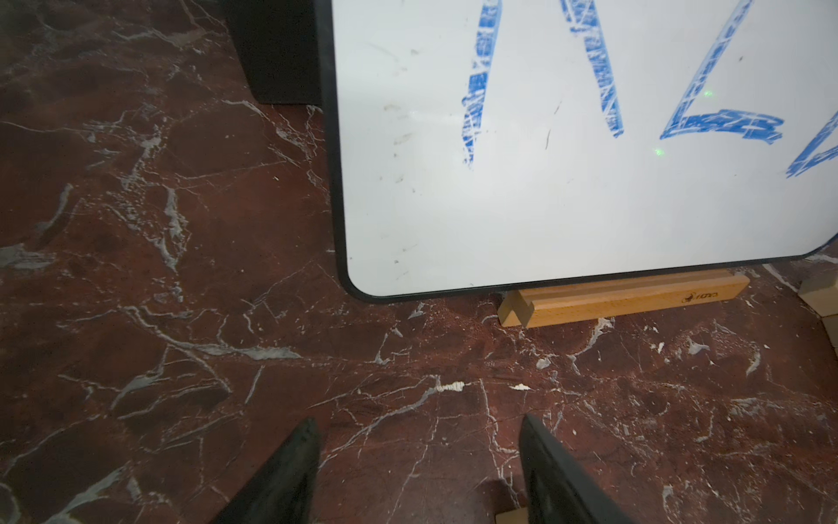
1. Along the approach direction, how far is the wooden stand located at (545, 306) past the fingertips? In millimeters, please. Just the number.
88
2. Can you see if the wooden stand located at (545, 306) is left of the fingertips? Yes or no?
No.
